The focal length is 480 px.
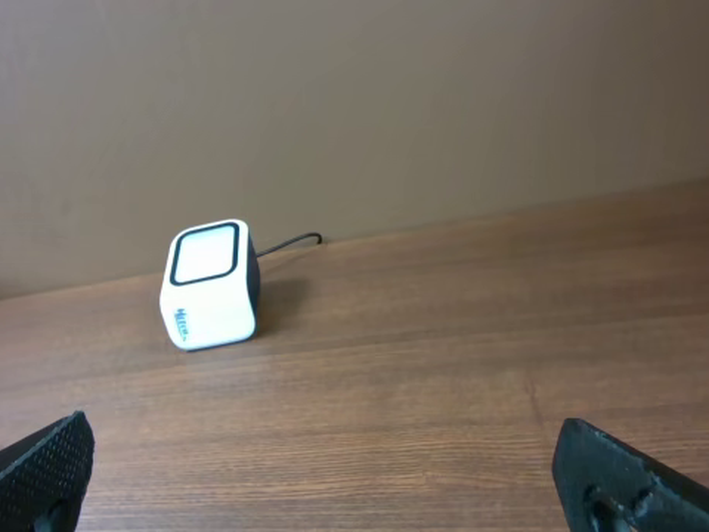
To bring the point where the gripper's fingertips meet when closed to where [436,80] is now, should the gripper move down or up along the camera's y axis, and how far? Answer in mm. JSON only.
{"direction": "up", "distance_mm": 241}

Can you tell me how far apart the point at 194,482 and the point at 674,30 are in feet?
2.01

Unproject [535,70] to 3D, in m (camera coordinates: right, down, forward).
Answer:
(0.195, -0.212, 0.529)

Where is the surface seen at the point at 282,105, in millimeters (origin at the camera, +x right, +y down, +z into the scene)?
(-85, -188, 558)

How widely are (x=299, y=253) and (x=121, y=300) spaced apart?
0.24 m

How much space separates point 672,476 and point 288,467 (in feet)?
0.94

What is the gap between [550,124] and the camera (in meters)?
0.56

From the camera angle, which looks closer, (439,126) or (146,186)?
(439,126)

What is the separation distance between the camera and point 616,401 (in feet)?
1.05

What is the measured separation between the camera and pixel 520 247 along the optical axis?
20.64 inches

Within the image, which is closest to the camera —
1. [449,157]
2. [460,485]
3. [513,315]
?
[460,485]

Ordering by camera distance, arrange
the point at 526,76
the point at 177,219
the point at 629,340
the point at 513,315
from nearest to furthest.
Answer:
1. the point at 629,340
2. the point at 513,315
3. the point at 526,76
4. the point at 177,219

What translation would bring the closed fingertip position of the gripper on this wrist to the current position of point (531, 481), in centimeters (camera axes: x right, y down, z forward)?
(10.7, 8.9, 18.6)

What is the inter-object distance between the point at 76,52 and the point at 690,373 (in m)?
0.67

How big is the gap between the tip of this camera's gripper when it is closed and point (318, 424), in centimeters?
27.1

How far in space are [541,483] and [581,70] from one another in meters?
0.44

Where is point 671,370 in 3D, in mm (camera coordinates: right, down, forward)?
(213, 70, 335)

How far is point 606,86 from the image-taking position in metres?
0.54

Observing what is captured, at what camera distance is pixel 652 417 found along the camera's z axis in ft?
1.00

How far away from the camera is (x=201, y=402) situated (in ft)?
1.31

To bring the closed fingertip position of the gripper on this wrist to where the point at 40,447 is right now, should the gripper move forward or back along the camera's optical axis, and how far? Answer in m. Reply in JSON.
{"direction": "back", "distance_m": 0.020}

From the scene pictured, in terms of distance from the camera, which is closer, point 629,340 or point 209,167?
point 629,340

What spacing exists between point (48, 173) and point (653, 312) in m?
0.70

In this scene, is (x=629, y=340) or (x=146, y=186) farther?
(x=146, y=186)

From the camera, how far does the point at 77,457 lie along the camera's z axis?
0.283 feet

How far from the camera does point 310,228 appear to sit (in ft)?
2.08

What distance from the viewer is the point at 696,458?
0.905 feet
